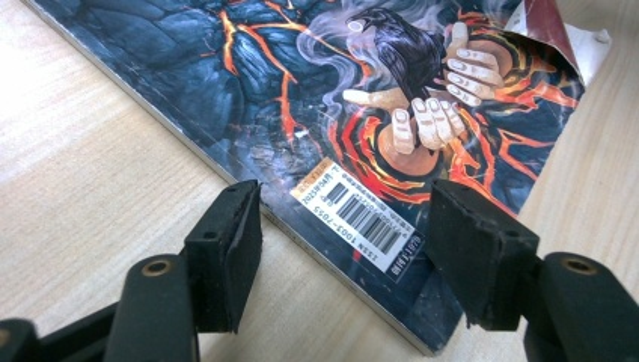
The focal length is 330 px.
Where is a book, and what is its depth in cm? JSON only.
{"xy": [290, 86], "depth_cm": 12.3}
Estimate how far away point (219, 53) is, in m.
0.13
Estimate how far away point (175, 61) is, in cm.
11.9
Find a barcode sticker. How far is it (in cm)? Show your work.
Pixel: (344, 205)
Edges: (337, 232), (370, 193)
Size in pixels = √((370 - 337)² + (232 - 193)²) = 51 px
True size ≈ 1.6 cm
Distance = focal length · true size / size in pixels = 330 · 1.6 / 51 = 10.4 cm
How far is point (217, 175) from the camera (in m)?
0.12
